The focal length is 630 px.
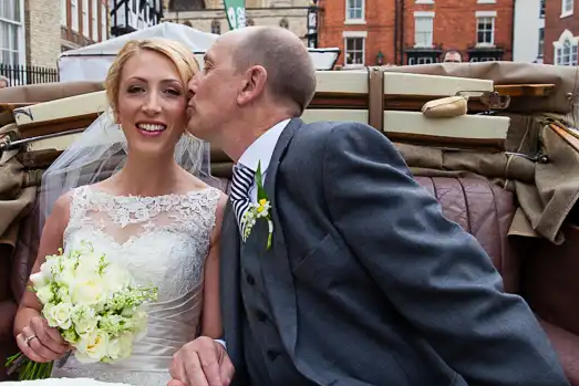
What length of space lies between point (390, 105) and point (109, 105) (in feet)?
4.68

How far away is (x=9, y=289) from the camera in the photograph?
3027 mm

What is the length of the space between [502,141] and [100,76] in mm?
4395

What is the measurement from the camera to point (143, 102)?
233 centimetres

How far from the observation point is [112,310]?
1.94 meters

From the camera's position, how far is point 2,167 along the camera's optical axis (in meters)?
3.05

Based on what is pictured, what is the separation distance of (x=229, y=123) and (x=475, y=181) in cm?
170

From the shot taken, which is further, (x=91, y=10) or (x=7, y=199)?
(x=91, y=10)

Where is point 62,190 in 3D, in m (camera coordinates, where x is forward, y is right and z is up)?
(2.90, -1.07, 0.01)

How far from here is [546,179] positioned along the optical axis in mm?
3022

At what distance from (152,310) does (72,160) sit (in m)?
0.96

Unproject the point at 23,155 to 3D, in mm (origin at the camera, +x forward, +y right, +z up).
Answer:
(3195, -1387, 195)

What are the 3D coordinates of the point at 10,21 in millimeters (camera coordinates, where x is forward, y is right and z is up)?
(14427, -6632, 4083)

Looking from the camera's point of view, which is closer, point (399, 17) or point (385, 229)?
point (385, 229)

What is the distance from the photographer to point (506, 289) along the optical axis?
3.07 m

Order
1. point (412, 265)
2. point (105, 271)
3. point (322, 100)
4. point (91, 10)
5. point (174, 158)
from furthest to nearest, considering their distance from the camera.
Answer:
point (91, 10) → point (322, 100) → point (174, 158) → point (105, 271) → point (412, 265)

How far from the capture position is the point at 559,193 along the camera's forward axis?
2.76 meters

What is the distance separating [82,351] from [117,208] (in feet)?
2.33

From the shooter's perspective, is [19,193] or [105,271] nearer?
[105,271]

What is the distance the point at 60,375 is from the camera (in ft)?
7.51

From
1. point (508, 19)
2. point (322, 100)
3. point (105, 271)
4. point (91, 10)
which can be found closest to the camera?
point (105, 271)

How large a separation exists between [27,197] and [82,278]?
137 centimetres

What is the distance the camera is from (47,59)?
16.3 m
